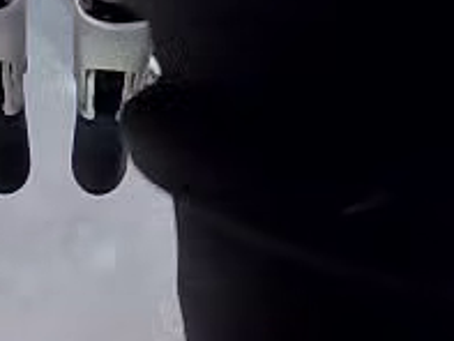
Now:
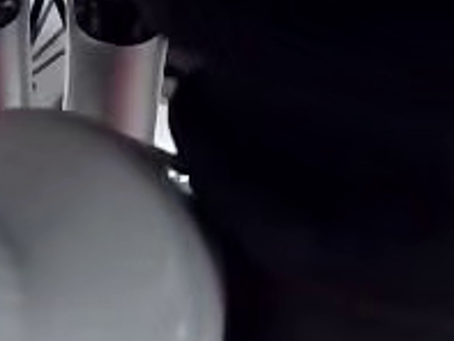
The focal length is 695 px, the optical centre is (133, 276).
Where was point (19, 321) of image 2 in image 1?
out of view
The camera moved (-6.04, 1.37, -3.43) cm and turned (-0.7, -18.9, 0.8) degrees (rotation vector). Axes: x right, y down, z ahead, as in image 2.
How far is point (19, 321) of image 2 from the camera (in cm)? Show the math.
In image 1: out of view, so can't triangulate
Estimated depth ≈ 6.5 cm
